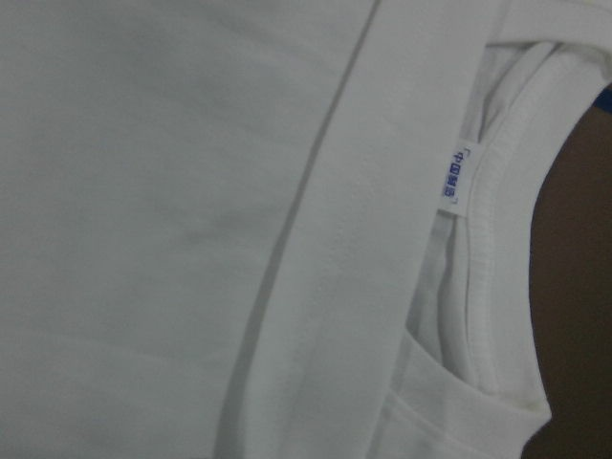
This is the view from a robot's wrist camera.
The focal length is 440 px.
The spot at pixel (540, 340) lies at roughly 17.9 centimeters from the camera.
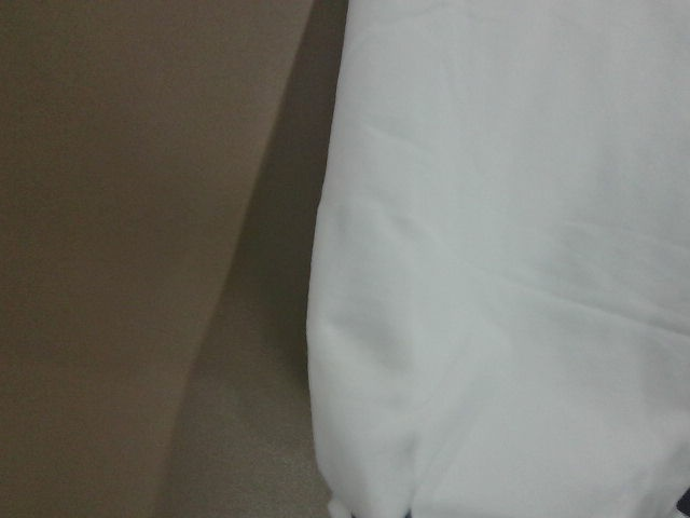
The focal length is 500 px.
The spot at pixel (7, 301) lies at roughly 16.6 centimeters from the camera.
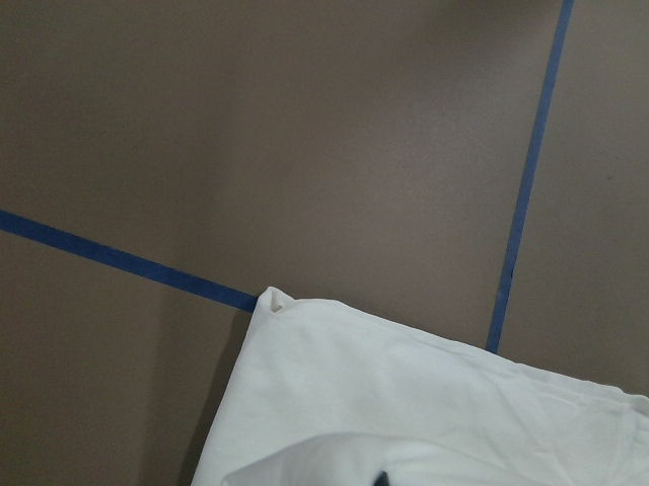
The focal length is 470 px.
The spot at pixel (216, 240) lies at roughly 28.3 centimeters from the camera.
